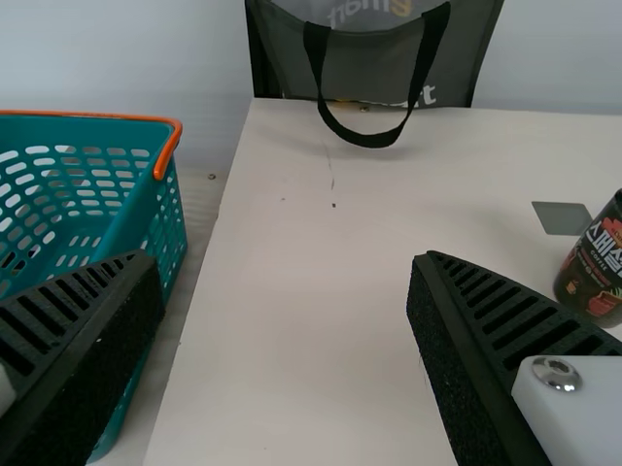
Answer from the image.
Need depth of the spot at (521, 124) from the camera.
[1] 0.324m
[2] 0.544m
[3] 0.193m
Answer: [2] 0.544m
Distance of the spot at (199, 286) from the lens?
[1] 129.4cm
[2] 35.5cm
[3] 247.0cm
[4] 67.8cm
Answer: [2] 35.5cm
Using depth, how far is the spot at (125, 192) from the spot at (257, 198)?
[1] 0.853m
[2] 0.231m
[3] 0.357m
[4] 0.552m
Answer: [2] 0.231m
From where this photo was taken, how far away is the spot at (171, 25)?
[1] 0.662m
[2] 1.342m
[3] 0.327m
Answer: [1] 0.662m
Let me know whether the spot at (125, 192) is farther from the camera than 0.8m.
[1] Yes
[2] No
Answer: [2] No
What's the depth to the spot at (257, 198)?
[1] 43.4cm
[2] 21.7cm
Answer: [1] 43.4cm
